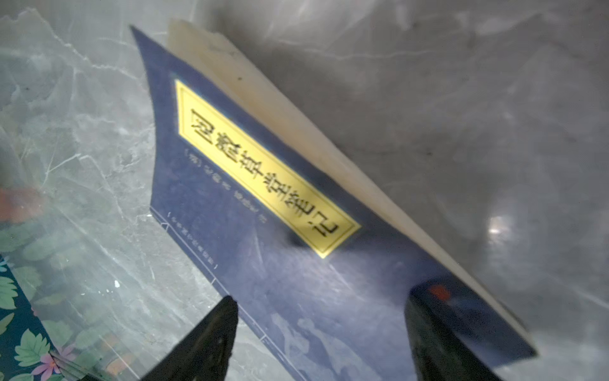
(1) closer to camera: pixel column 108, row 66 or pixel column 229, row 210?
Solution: Pixel column 229, row 210.
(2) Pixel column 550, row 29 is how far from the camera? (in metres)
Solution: 0.061 m.
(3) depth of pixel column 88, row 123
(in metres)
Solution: 0.174 m.
